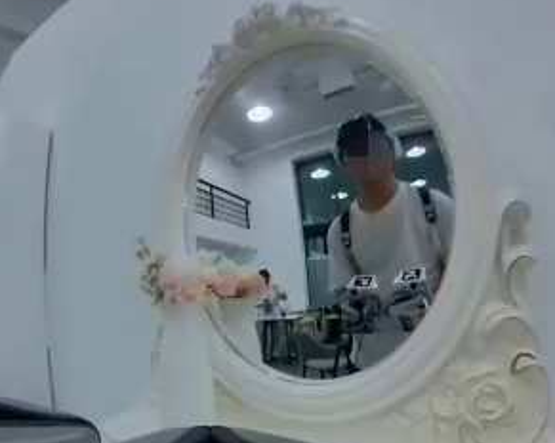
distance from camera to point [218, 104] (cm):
57.6
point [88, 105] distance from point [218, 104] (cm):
67.3
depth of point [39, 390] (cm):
72.8
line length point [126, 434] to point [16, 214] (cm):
97.5
